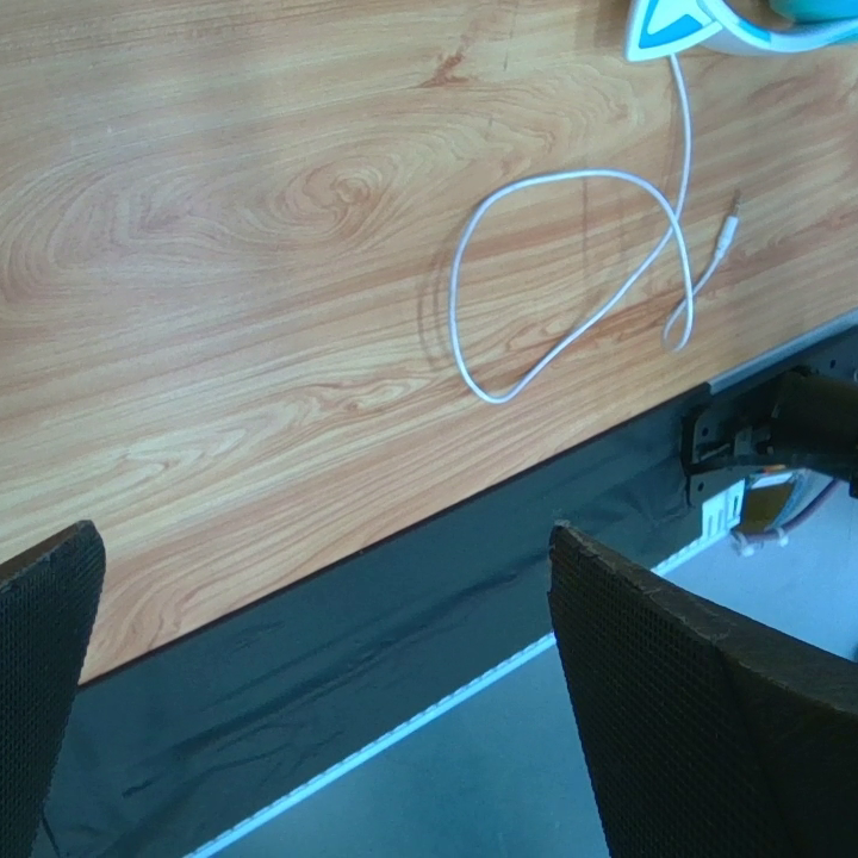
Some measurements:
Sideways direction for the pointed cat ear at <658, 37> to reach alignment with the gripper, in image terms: left.
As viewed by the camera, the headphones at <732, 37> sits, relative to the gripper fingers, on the right.
